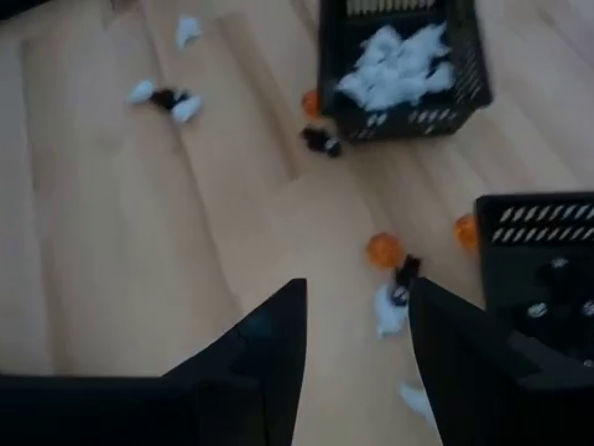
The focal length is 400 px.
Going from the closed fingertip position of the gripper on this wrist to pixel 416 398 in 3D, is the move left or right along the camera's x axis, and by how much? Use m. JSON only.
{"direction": "right", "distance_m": 0.056}

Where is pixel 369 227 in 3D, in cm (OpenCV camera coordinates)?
(5.2, 0.3, 28.9)

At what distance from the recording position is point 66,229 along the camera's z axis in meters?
0.336

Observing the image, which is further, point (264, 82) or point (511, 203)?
point (264, 82)

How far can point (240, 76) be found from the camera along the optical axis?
36.5 centimetres

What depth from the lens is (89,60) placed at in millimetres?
409

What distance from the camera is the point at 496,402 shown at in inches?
2.44

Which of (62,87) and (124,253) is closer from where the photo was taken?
(124,253)

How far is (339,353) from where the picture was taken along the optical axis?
260mm

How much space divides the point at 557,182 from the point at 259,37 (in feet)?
0.922

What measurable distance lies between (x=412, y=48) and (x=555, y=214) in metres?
0.177

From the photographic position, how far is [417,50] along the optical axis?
322mm

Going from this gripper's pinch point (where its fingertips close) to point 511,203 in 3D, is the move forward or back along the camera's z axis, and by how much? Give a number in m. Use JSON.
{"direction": "forward", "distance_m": 0.112}

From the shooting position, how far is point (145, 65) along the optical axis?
392mm

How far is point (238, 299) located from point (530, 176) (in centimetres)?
22.4

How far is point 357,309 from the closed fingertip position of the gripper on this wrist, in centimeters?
16.7

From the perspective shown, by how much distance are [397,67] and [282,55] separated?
107 millimetres

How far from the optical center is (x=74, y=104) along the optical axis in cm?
38.9

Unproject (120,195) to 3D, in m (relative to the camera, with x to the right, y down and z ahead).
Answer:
(-0.144, -0.023, 0.339)

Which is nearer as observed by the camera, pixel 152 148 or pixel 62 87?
pixel 152 148

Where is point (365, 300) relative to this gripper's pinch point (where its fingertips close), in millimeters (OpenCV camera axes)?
(30, 33, 162)

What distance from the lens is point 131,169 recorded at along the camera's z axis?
0.347 m

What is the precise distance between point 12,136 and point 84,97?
7.5 centimetres

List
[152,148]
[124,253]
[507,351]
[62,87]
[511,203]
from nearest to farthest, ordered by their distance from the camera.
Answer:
[507,351] < [511,203] < [124,253] < [152,148] < [62,87]

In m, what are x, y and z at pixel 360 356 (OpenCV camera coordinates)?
(0.041, 0.085, 0.257)

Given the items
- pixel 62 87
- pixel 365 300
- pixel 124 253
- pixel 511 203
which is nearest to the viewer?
pixel 511 203

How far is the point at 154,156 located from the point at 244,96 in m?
0.093
